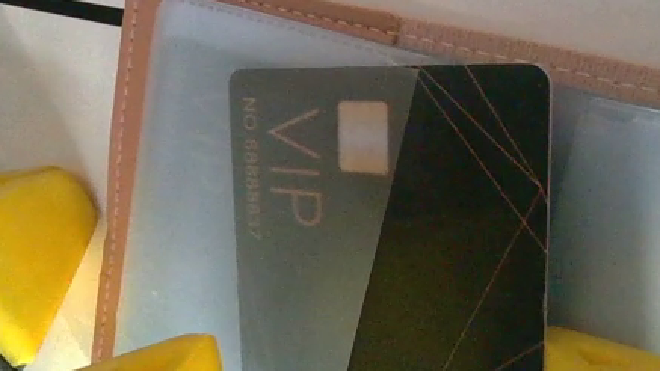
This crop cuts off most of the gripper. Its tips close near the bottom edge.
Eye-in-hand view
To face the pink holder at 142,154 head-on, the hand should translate 0.047 meters to the left and 0.014 meters up.
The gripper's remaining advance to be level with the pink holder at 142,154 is 0.044 meters.
